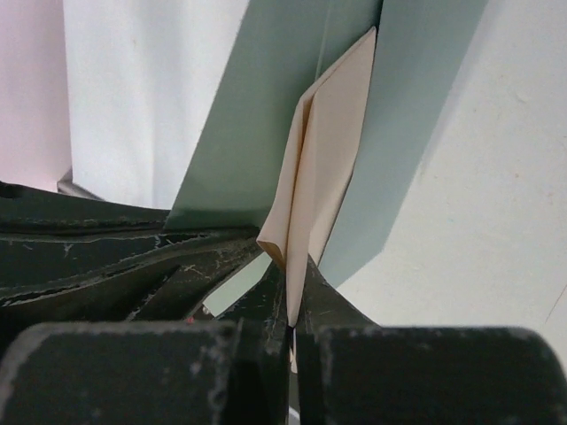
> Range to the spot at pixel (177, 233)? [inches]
Approx. 4.7 in
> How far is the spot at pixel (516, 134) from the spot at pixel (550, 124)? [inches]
Approx. 0.8 in
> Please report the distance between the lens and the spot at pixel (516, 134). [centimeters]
Approx. 25.8 cm
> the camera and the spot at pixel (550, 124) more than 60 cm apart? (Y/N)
N
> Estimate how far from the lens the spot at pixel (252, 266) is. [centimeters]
Approx. 15.5 cm
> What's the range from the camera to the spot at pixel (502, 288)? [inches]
Approx. 11.2 in
